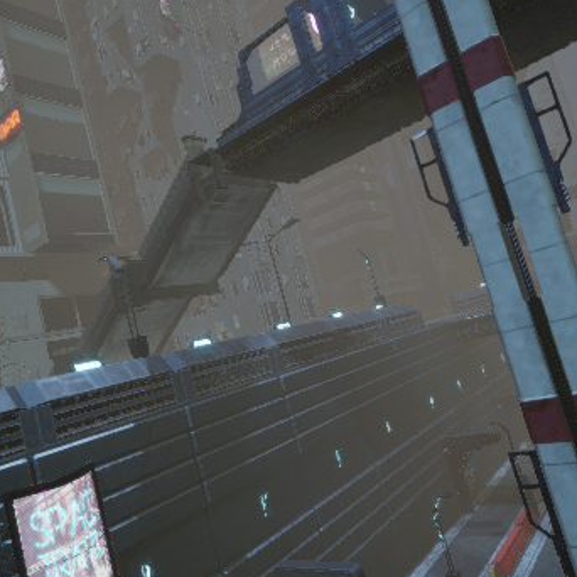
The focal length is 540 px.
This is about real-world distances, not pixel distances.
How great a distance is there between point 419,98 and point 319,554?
62.6 ft

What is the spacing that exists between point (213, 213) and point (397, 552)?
65.6 ft

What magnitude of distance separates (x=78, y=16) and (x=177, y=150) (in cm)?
1730

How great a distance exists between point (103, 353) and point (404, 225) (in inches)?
2292

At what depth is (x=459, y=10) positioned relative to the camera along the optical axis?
14.3 meters

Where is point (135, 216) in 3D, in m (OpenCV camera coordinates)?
(-16.37, -7.61, 56.44)

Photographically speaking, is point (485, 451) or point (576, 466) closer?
point (576, 466)

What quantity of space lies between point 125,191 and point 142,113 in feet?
27.1

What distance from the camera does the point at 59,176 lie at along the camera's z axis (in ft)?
126

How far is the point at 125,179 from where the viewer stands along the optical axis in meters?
57.0

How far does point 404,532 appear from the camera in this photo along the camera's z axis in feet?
97.3

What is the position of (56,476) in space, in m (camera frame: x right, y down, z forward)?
(-6.81, 5.50, 15.32)

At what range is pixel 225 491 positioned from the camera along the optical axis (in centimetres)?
2021

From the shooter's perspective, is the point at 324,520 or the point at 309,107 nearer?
the point at 309,107

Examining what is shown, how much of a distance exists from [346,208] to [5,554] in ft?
211

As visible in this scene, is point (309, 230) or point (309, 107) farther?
point (309, 230)

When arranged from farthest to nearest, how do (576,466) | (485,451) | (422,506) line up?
(485,451) > (422,506) > (576,466)

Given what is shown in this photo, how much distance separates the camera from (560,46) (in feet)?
60.1

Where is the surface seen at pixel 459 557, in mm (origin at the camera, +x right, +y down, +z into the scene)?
(9043, 14392, 29424)

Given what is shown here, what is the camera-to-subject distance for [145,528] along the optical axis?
1713 centimetres

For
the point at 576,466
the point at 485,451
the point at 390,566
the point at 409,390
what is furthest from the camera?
the point at 485,451

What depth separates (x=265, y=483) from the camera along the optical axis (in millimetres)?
22336

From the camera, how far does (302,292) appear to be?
53.8 m
